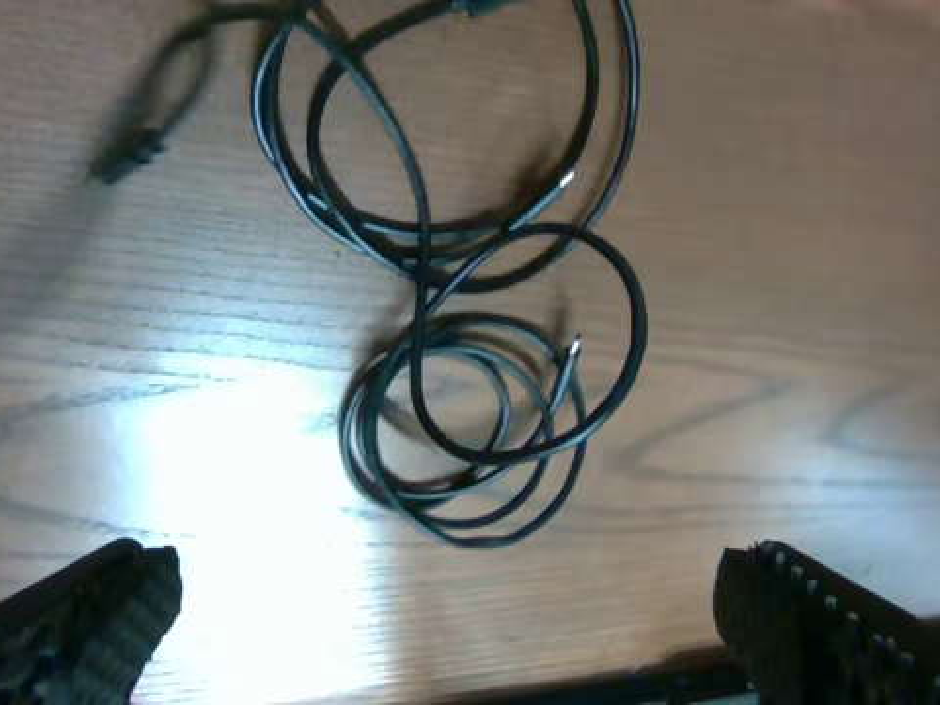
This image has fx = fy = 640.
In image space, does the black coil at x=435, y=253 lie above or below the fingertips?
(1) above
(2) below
1
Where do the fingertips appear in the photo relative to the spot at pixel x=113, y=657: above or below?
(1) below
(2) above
2
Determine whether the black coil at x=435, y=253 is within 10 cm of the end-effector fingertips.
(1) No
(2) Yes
1
